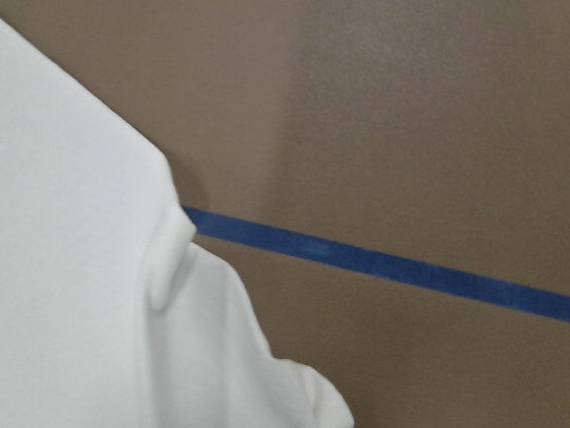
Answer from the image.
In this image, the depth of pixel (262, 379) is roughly 6.7 in.
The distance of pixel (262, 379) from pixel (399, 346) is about 2.3 in.
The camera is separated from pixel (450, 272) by 7.4 in.
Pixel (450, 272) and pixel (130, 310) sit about 5.0 in from each other.
